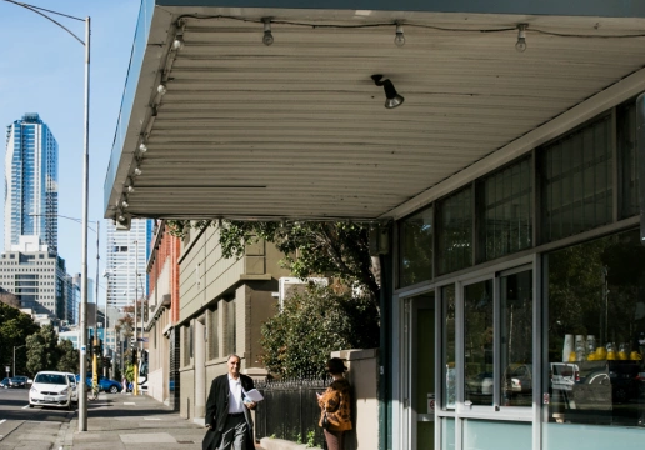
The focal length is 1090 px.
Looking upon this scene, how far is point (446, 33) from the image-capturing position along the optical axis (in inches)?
266

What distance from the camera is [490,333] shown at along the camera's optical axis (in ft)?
32.5

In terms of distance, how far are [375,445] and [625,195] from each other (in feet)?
20.3

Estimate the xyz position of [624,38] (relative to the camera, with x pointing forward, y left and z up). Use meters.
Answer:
(6.78, -1.87, 1.15)

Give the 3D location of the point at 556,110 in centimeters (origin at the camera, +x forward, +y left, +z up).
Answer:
(838, -180, 88)

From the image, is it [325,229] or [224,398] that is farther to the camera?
[325,229]

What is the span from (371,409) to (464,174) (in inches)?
151

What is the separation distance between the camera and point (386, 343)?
504 inches

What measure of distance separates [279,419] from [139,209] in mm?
8847

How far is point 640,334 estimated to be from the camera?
736 centimetres

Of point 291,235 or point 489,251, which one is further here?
point 291,235

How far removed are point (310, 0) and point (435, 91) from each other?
73.3 inches

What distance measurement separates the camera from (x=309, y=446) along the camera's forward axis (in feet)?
55.3

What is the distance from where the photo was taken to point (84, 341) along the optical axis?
30.3 m

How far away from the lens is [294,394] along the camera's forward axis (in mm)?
18468

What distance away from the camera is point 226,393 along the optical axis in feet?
47.1

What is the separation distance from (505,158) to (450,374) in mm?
2566

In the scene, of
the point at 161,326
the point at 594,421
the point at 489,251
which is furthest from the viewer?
the point at 161,326

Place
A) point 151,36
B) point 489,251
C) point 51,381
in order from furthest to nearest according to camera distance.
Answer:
point 51,381
point 489,251
point 151,36

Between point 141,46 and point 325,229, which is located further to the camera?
point 325,229

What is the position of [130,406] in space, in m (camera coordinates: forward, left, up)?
(51.58, 9.18, -8.70)

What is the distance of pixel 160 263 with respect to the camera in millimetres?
57816

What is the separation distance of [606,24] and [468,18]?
0.83 m
